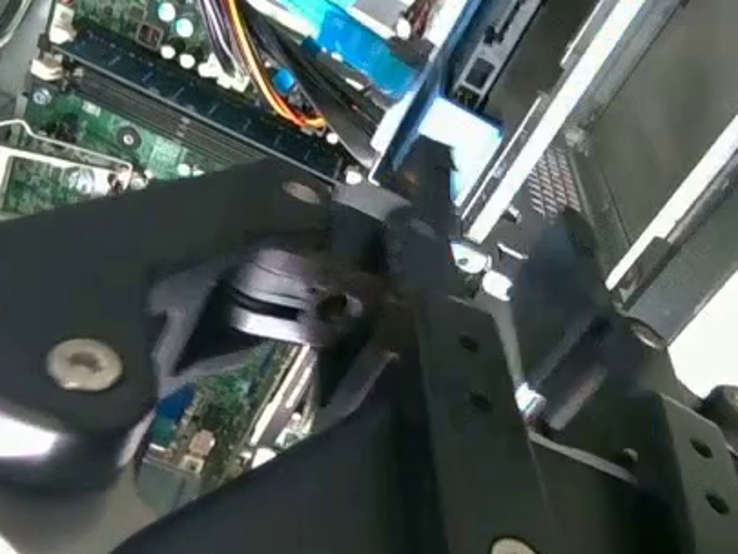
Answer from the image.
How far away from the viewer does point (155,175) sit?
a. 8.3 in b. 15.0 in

b

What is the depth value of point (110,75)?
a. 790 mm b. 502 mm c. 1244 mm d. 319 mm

d

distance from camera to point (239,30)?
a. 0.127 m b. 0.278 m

b

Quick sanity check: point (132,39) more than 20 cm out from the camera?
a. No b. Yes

b

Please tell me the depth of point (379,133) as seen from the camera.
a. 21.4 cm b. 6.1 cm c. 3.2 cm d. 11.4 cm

a

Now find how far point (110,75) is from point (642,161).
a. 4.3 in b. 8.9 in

b

